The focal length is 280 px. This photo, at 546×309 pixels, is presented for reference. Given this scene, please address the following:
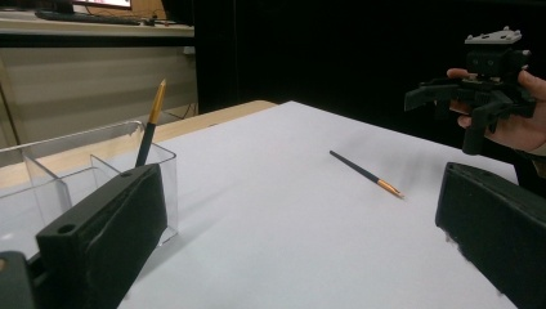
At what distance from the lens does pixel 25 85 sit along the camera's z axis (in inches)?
46.34

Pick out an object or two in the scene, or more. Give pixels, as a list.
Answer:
- clear organizer [97, 174]

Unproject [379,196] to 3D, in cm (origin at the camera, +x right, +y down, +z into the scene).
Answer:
(14.4, 5.7, 37.9)

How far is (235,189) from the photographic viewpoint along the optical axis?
353mm

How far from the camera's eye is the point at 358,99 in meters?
1.321

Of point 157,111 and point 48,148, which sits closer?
point 48,148

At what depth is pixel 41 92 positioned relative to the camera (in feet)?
4.047

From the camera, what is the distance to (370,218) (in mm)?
335

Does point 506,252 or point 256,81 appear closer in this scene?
point 506,252

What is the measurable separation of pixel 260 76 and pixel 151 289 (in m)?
1.533

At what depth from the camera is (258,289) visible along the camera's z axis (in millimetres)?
230

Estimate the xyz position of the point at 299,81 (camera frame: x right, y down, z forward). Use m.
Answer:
(0.139, -0.389, 1.496)

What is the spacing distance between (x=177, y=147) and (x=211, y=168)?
83 mm

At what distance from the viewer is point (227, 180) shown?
1.209ft

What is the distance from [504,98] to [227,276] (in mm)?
361

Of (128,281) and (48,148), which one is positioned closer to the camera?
(128,281)

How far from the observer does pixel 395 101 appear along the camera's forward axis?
1216mm

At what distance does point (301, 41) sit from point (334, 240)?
4.312 ft
